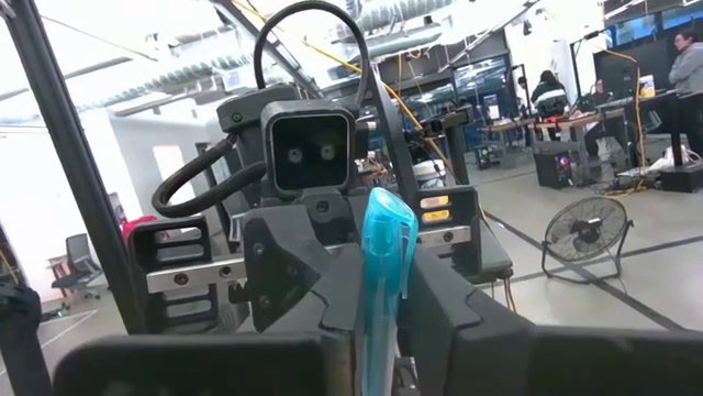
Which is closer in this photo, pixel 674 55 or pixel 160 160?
pixel 674 55

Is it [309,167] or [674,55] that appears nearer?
[309,167]

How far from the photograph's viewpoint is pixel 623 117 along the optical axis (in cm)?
404.8

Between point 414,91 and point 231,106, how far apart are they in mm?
6169

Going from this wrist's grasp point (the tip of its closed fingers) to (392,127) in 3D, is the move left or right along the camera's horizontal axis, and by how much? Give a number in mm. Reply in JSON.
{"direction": "right", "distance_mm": 96}

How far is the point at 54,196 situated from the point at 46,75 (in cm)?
561.6

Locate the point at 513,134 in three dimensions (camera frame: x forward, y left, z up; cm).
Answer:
(576.8, -270.0, 106.1)

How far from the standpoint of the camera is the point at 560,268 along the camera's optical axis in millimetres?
2699

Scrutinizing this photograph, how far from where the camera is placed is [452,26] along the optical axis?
226.18 inches

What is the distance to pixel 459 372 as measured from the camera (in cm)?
6.2

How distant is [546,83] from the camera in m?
5.243

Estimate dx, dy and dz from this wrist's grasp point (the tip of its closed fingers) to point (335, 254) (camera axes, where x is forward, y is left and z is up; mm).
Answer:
(66, 17, -8)

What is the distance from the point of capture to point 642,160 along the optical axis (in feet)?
13.101

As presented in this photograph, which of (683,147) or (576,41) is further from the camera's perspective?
(576,41)

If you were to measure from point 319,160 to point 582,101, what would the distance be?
558.1cm

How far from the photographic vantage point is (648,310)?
201.6cm

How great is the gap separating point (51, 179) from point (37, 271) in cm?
122.9

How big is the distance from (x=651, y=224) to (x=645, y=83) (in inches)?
72.21

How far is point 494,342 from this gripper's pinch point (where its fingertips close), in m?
0.057

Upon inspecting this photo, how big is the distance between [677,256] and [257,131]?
3288 millimetres

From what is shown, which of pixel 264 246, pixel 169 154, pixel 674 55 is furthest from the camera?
pixel 169 154

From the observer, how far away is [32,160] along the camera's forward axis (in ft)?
15.323

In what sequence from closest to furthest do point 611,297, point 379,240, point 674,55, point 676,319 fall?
1. point 379,240
2. point 676,319
3. point 611,297
4. point 674,55

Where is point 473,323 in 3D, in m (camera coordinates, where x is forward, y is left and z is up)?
(0.061, -0.022, -0.021)

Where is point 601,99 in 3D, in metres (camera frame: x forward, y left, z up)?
(4.398, -3.171, 1.253)

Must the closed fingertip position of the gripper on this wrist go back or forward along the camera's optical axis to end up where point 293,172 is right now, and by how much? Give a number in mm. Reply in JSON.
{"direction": "forward", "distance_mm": 90}

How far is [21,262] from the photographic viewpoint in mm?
4546
